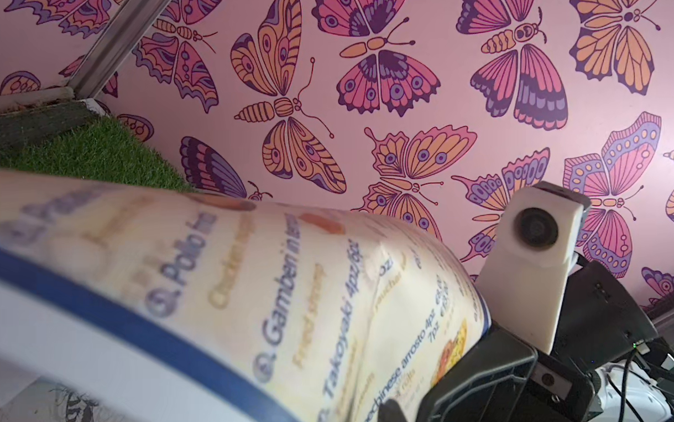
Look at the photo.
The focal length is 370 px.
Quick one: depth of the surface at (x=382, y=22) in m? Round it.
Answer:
0.60 m
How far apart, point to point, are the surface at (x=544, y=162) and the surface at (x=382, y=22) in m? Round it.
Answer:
0.37 m
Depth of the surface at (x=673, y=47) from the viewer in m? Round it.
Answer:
0.57 m
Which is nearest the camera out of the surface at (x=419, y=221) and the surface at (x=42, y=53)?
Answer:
the surface at (x=42, y=53)
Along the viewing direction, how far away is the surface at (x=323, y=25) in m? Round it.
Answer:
0.61 m
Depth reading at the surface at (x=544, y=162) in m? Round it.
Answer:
0.65 m
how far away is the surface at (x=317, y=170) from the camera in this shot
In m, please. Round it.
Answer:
0.70 m
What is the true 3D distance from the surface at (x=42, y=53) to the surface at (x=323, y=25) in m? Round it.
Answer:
0.41 m
